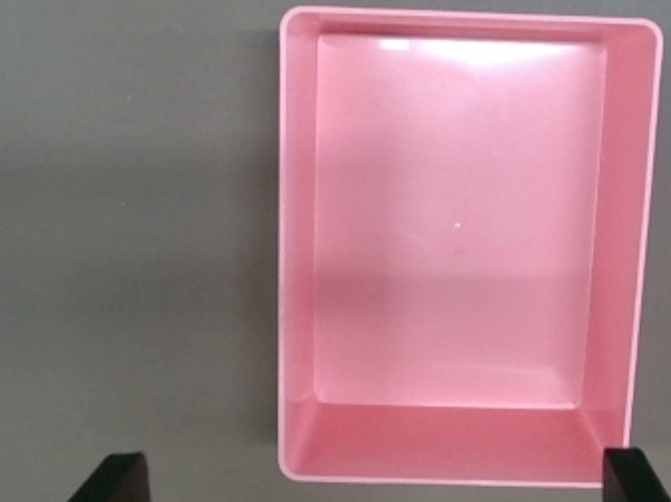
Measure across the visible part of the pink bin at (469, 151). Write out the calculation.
Actual span: about 24.5 cm
Edge pixels: (280, 242), (641, 254)
Span in the image = sqrt((641 - 280)^2 + (254 - 242)^2) = 361 px
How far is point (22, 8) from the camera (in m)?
0.574
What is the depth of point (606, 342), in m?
0.572
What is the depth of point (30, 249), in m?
0.605
